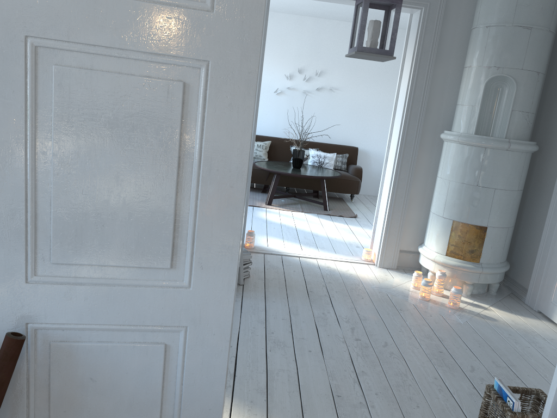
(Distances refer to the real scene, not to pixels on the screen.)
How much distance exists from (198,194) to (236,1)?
0.49 m

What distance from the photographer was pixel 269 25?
7.84 meters

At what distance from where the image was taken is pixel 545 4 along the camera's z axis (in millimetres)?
3606

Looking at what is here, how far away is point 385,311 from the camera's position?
360 cm

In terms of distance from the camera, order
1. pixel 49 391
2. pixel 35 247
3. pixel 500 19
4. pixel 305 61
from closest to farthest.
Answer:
pixel 35 247 → pixel 49 391 → pixel 500 19 → pixel 305 61

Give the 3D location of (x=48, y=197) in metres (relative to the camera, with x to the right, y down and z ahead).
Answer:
(-0.58, -0.05, 1.21)

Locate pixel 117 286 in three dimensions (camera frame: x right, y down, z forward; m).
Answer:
(-0.43, 0.18, 1.29)

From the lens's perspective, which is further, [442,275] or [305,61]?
[305,61]

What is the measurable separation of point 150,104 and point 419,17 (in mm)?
3608

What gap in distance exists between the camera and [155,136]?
121 centimetres

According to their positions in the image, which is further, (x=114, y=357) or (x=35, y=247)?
(x=114, y=357)

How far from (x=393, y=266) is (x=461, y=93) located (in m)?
1.67

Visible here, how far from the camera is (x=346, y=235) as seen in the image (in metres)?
5.64

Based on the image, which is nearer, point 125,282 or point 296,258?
point 125,282

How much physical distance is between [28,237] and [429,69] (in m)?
3.79

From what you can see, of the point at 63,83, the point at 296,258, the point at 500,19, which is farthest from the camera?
the point at 296,258

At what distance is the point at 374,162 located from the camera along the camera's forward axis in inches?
332

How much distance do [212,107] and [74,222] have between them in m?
0.46

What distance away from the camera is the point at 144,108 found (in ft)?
3.91

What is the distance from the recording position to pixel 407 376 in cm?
273

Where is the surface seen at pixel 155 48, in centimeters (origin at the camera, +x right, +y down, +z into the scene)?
(-30, -41, 116)

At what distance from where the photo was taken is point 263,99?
8.11 metres

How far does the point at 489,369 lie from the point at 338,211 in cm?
408
